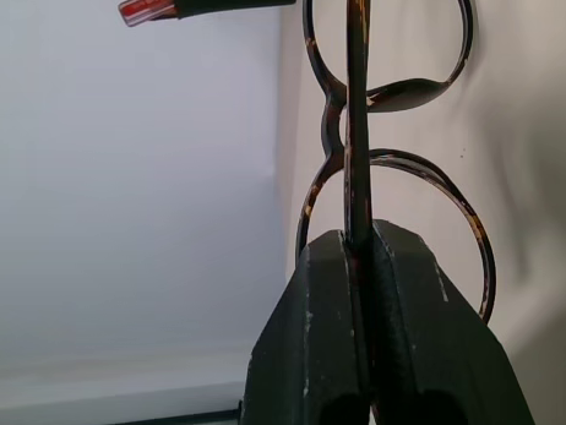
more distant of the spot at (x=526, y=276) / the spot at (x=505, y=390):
The spot at (x=526, y=276).
